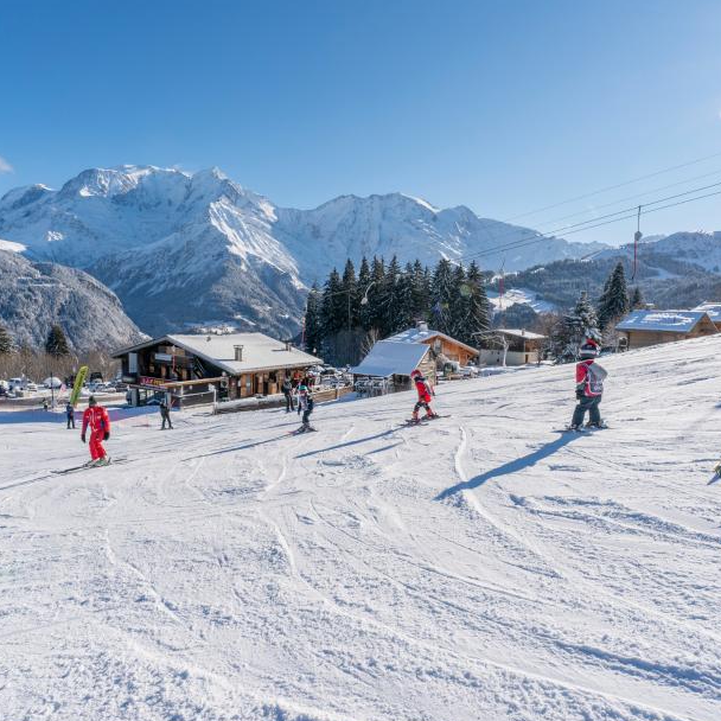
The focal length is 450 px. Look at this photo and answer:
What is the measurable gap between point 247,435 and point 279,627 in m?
10.7

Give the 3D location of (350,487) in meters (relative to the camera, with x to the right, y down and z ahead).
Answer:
(-0.16, 2.03, 7.21)

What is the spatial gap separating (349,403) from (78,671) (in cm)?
1896

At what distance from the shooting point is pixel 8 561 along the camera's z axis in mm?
5393

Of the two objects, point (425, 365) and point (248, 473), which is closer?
point (248, 473)

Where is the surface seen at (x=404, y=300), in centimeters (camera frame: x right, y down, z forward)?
(567, -767, 5802)

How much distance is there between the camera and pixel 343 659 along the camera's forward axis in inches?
132

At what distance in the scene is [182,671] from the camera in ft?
11.0

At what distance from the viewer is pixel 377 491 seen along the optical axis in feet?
22.7

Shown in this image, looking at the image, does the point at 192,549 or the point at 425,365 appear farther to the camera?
the point at 425,365

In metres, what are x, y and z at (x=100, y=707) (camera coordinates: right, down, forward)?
(-1.77, 2.36, 3.09)

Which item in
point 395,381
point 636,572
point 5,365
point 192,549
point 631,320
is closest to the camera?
point 636,572

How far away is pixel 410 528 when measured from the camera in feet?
18.1

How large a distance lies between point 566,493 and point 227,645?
461 cm

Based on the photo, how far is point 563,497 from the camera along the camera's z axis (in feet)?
19.8

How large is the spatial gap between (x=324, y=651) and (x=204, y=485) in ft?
17.7

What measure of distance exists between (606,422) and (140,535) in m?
9.29

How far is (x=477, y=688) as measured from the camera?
119 inches

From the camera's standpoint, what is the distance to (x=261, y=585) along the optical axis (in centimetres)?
442

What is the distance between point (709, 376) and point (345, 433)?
10.8 meters

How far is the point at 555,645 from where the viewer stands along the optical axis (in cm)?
338

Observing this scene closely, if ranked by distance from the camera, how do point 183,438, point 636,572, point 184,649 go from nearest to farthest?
point 184,649
point 636,572
point 183,438

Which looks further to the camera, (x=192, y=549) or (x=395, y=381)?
(x=395, y=381)
